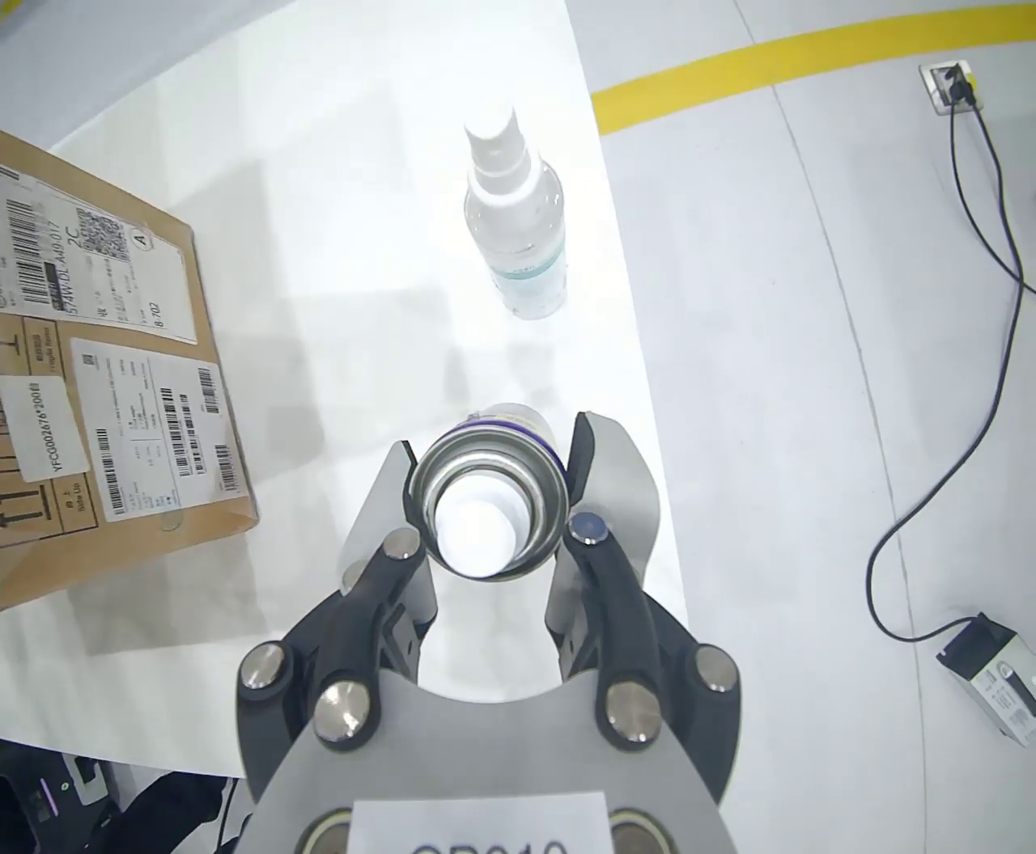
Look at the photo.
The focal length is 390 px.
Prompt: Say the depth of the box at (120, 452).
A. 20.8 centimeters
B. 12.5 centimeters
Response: A

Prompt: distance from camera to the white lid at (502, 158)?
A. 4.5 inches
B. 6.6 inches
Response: A

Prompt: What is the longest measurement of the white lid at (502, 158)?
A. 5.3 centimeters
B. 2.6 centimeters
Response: B

